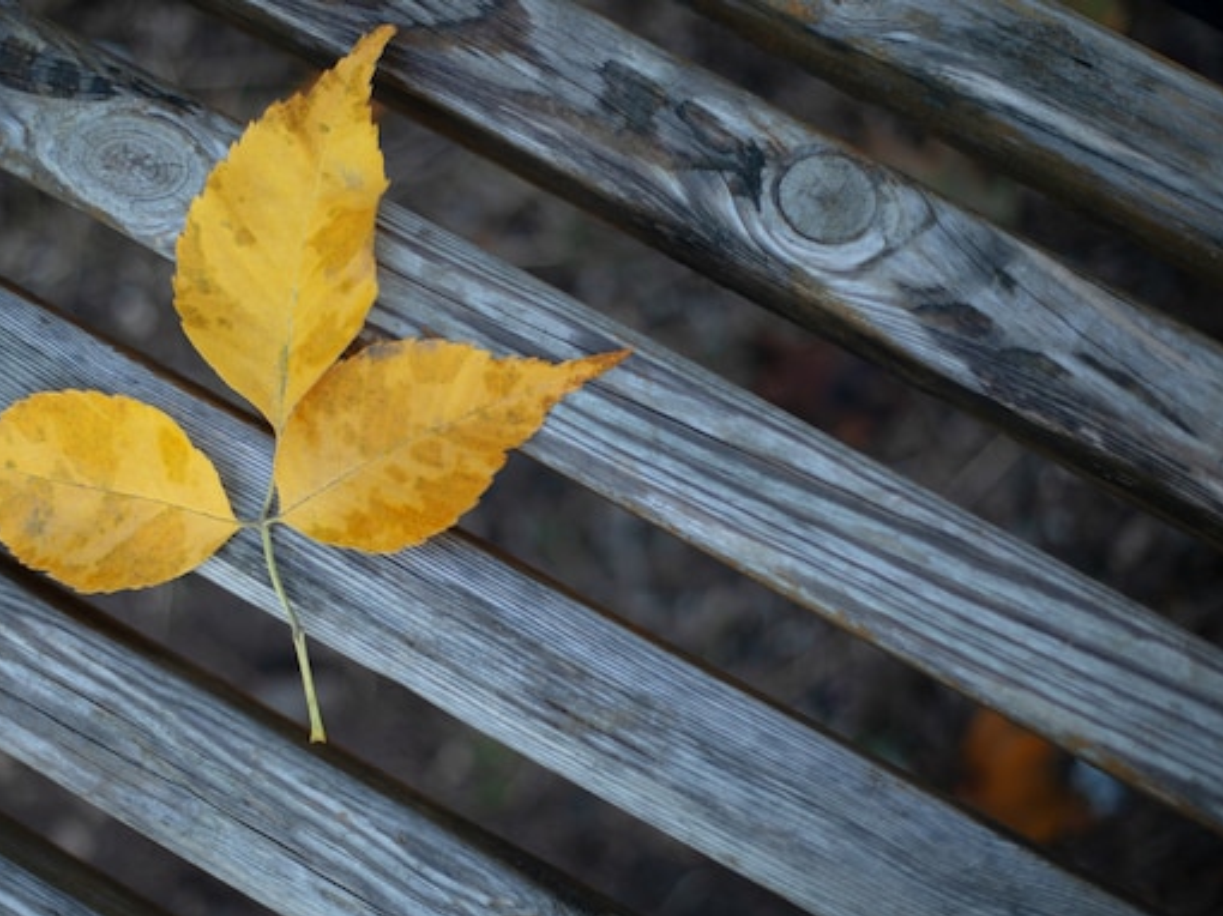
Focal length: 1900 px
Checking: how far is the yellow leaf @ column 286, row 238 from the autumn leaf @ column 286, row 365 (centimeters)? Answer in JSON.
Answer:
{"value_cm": 2.9}
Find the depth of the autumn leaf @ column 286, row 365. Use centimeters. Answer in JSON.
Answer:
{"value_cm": 44.2}
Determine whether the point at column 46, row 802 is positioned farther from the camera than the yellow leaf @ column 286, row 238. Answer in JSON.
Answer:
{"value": true}
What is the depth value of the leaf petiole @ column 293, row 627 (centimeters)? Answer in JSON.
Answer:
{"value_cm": 47.3}
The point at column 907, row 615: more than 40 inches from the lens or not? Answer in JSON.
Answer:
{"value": false}
